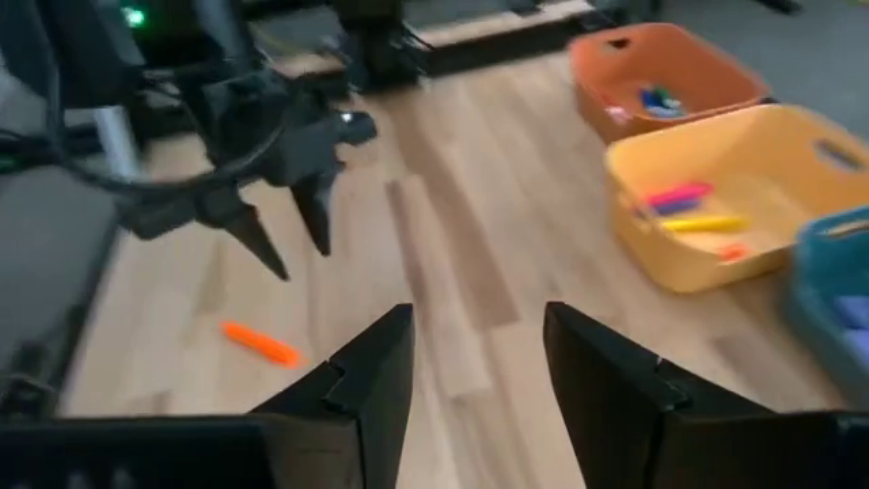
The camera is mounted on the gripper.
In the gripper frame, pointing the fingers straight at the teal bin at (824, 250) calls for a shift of 29.6cm right and 7.2cm down.
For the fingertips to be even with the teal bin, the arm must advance 23.0cm.
